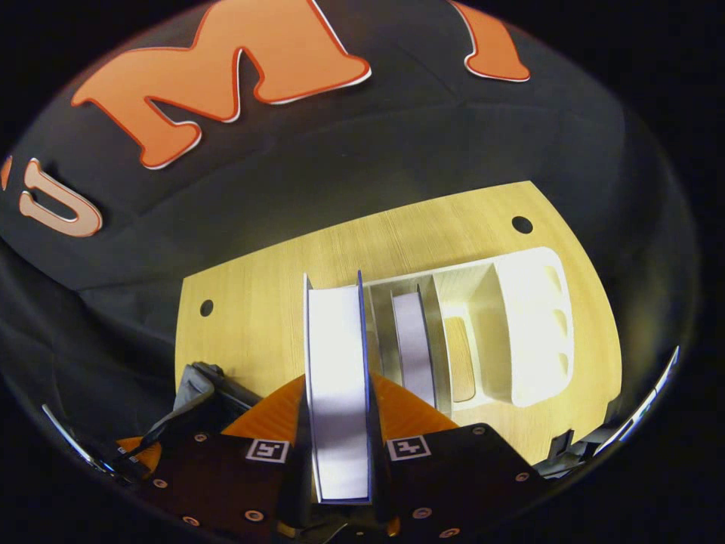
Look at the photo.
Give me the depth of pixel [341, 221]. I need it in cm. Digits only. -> 59.3
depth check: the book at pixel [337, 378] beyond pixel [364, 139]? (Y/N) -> N
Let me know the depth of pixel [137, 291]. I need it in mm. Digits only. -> 613
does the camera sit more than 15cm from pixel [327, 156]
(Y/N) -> Y
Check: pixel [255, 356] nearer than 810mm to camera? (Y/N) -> Y
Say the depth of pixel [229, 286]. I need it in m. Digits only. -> 0.605
